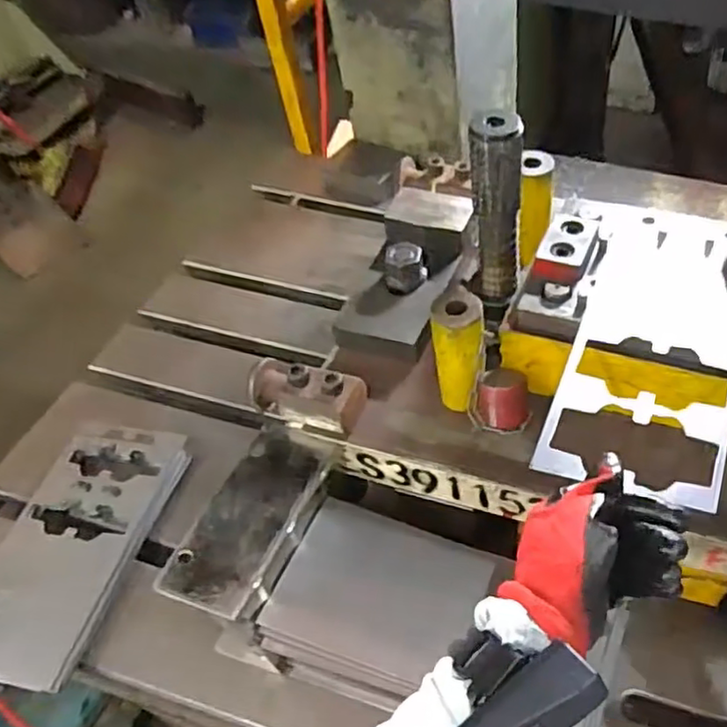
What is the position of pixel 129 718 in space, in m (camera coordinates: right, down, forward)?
(-0.511, 0.795, 1.455)

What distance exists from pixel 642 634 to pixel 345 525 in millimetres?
278

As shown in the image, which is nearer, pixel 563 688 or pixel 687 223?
pixel 563 688

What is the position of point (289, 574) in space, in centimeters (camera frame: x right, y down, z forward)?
(-5.6, 17.0, 51.9)

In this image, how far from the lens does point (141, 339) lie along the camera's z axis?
0.962 m

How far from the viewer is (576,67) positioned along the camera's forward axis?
6.503 feet

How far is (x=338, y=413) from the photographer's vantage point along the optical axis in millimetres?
547

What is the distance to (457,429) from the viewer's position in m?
0.553

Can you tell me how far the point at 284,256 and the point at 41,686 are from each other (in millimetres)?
574

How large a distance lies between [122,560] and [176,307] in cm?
39.5

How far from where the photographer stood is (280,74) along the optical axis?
125.3 cm

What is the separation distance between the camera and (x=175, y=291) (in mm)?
980

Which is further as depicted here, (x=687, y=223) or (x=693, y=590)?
(x=687, y=223)

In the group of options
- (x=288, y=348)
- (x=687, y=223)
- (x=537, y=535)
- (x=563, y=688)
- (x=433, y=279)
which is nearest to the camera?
(x=563, y=688)

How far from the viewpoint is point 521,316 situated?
20.53 inches

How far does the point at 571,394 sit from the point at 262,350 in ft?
1.687

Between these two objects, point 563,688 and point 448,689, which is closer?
point 563,688

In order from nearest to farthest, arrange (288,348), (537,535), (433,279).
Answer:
(537,535)
(433,279)
(288,348)

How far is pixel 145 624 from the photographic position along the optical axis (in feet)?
2.075

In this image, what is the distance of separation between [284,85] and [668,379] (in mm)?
964

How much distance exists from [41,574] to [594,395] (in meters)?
0.536

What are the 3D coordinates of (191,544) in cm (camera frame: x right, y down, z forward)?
(-12.7, 14.3, 52.2)

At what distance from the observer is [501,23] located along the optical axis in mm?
1100
